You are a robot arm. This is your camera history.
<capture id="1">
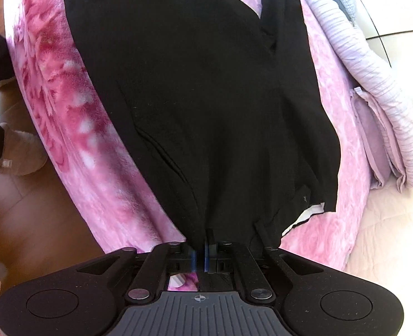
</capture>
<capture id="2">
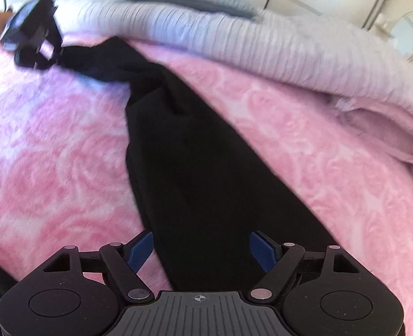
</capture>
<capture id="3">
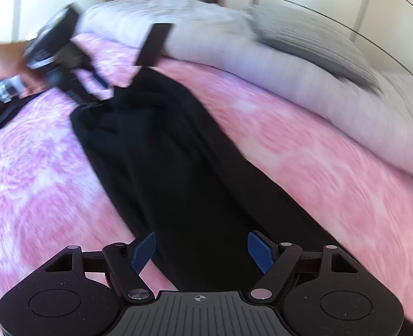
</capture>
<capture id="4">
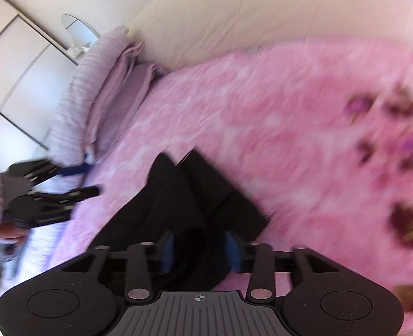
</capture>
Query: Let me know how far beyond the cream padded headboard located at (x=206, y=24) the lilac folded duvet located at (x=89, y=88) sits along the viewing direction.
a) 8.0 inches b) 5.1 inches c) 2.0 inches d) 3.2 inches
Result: b)
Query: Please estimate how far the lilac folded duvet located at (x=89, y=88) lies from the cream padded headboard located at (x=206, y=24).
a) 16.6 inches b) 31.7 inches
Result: a)
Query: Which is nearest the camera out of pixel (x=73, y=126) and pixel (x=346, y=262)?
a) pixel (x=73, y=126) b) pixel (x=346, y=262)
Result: b)
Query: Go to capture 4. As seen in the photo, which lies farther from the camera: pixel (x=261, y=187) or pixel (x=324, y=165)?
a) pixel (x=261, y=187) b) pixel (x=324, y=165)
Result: a)
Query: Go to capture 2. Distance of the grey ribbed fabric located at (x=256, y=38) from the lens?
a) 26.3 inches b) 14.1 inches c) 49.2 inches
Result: b)
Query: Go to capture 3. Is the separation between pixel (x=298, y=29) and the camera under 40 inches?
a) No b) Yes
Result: b)
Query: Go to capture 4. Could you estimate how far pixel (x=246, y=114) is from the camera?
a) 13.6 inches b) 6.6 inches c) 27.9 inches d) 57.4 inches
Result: a)
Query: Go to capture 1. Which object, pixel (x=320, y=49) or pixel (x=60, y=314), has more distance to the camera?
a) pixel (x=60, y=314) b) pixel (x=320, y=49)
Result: b)
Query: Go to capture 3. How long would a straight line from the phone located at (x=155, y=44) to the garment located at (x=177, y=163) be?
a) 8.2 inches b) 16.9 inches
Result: b)
